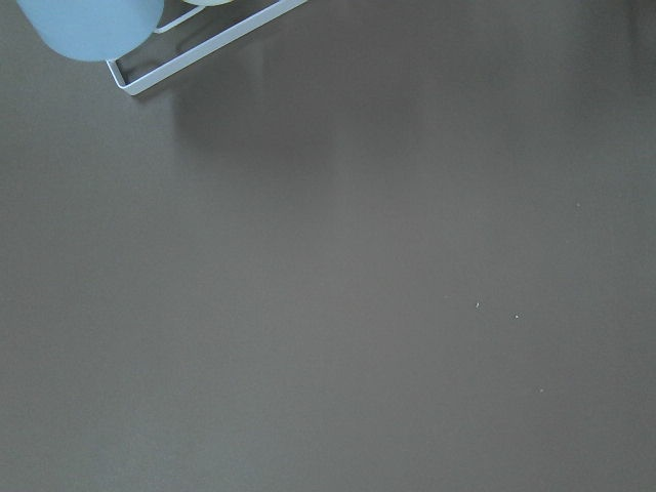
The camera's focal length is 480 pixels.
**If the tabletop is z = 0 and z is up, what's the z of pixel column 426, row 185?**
0.0 inches

